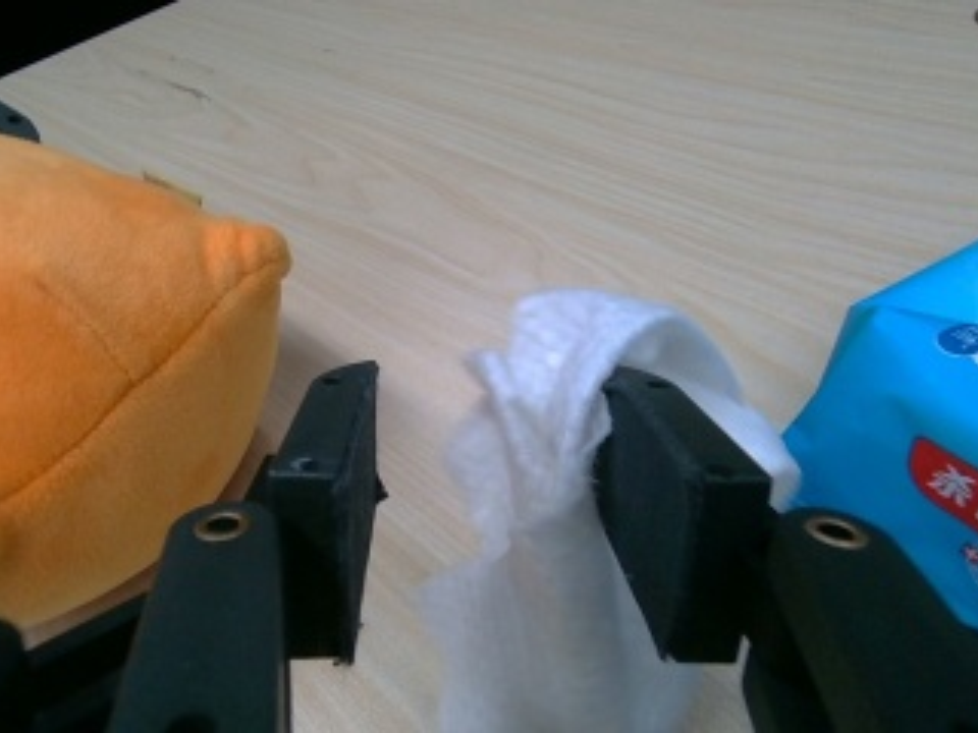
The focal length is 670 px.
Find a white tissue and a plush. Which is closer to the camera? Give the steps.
White tissue: at (554, 667), depth ~ 9.9 cm
Plush: at (19, 407), depth ~ 12.2 cm
Depths: 9.9 < 12.2
Closer to the camera: white tissue
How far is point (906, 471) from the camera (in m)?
0.115
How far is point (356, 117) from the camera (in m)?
0.347
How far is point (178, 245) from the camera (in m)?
0.144
